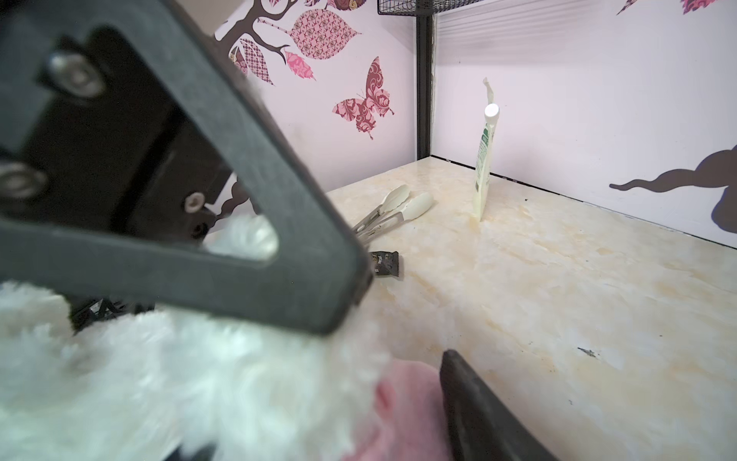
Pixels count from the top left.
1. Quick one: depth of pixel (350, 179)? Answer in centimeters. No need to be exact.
Estimated at 75cm.
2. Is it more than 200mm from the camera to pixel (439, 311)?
Yes.
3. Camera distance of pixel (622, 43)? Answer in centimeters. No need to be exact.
Pixel (622, 43) sits about 41cm away.
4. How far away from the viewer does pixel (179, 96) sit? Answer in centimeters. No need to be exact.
Pixel (179, 96) sits about 5cm away.
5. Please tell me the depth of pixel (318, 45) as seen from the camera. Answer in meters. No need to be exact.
The depth is 0.59m.
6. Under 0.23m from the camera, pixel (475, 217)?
No.
